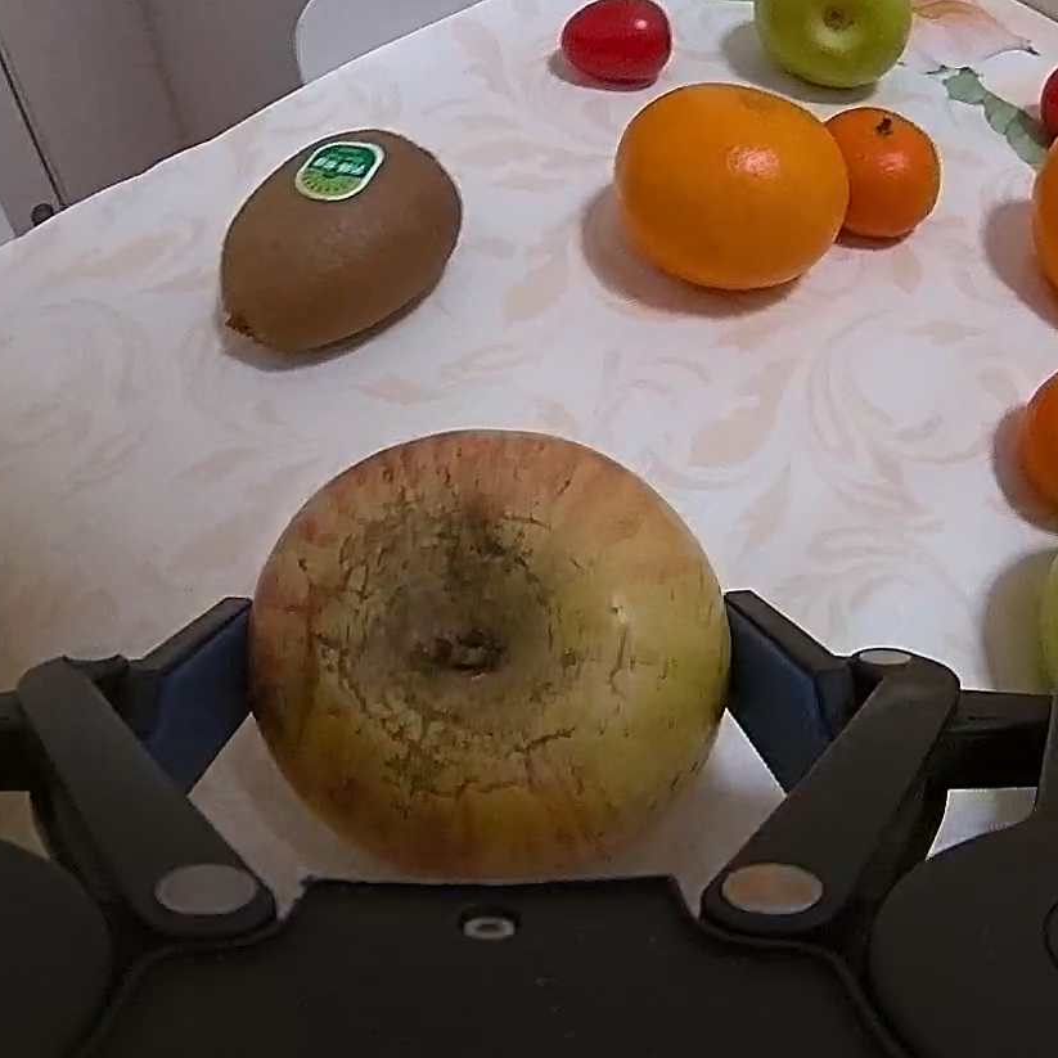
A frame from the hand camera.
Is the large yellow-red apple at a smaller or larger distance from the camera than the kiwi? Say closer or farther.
closer

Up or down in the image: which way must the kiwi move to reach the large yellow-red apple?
down

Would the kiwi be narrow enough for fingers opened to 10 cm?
yes

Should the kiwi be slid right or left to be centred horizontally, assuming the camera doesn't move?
right

